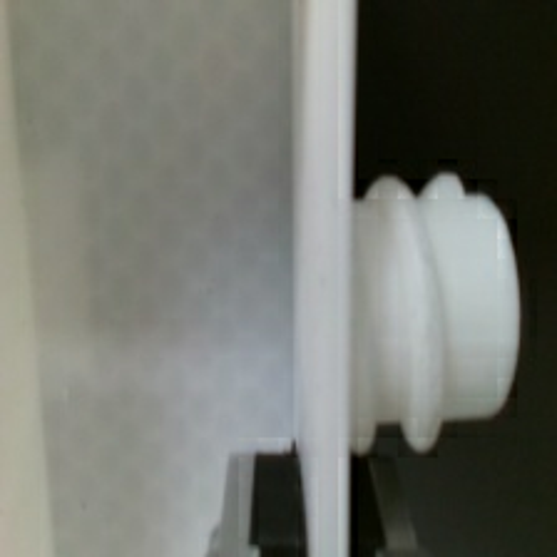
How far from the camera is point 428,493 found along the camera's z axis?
4.73 inches

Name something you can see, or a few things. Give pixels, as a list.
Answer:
- thin white wall (319, 225)
- ribbed white knob (443, 312)

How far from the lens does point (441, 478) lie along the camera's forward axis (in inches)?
4.72

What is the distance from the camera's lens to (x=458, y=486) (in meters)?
0.121

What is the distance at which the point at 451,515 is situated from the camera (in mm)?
122
